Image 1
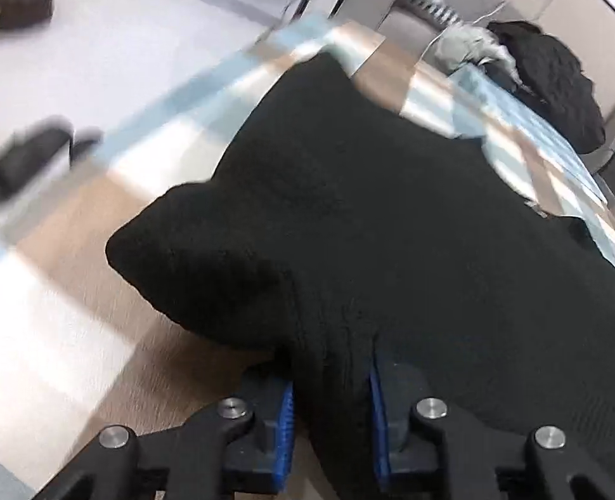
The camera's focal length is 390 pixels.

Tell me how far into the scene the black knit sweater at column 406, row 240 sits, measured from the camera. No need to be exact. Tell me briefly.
The camera is 22 cm from the black knit sweater at column 406, row 240.
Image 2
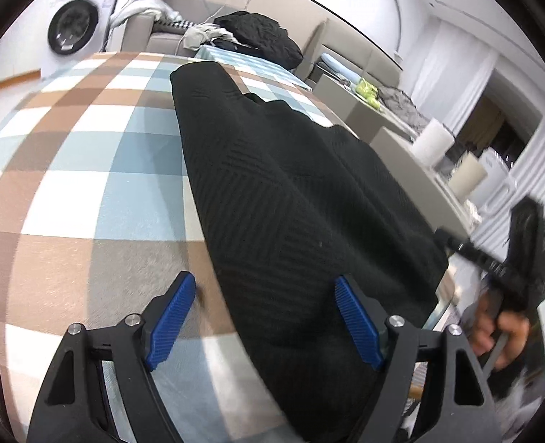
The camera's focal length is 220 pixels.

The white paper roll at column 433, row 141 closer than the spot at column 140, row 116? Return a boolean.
False
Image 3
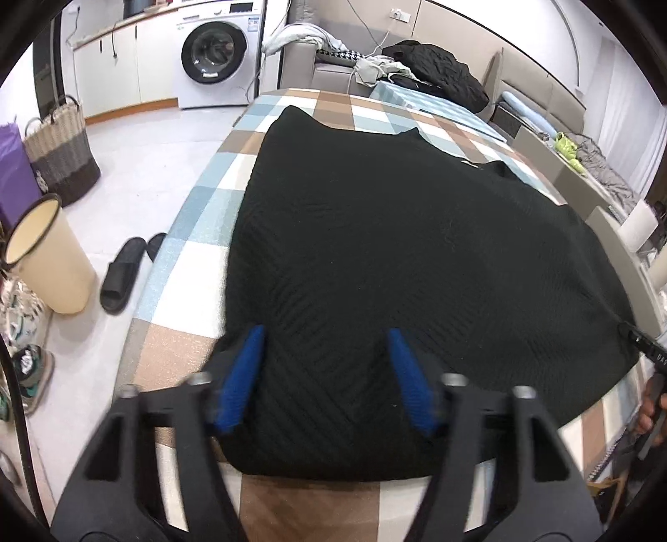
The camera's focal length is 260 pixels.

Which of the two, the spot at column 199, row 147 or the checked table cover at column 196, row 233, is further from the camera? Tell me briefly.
It would be the spot at column 199, row 147.
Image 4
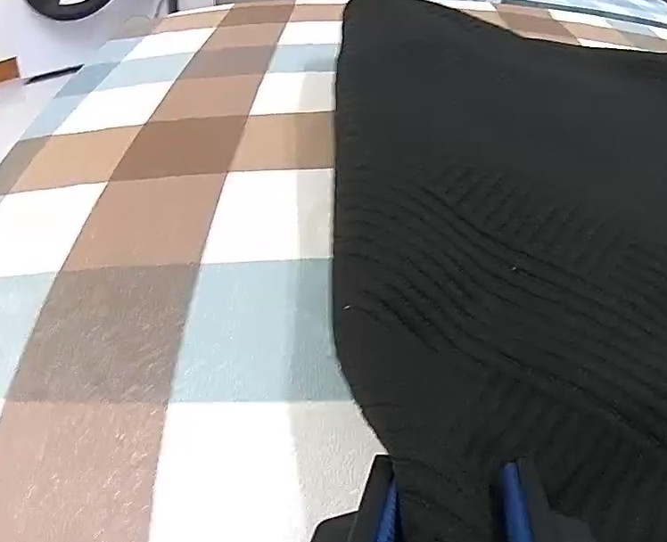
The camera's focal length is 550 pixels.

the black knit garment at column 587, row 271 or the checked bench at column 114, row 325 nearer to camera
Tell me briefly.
The black knit garment, by the look of it.
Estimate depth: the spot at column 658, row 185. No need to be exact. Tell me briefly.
It's roughly 21 cm from the lens.
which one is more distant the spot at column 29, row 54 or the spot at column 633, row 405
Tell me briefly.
Probably the spot at column 29, row 54.
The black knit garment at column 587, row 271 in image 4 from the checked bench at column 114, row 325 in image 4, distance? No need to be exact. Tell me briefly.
Roughly 17 cm.
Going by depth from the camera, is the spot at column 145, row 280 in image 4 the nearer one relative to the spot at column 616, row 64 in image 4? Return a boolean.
True
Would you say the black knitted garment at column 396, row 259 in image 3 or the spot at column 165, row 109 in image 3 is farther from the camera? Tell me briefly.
The spot at column 165, row 109 in image 3 is farther.
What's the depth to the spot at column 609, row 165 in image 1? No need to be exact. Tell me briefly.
Approximately 233 cm.
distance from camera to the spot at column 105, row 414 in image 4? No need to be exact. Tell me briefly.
17 cm or so.
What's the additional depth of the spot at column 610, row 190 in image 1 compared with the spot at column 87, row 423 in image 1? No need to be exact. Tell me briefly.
Around 216 cm, I think.
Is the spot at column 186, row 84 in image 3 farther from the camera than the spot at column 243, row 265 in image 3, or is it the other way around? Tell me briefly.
The spot at column 186, row 84 in image 3 sits farther back.
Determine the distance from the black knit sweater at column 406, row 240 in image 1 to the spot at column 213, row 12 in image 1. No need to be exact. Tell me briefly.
Roughly 215 cm in a straight line.
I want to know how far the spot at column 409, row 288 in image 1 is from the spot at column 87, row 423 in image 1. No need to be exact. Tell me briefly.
It comes to 16 cm.
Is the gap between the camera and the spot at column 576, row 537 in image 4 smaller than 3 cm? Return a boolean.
False
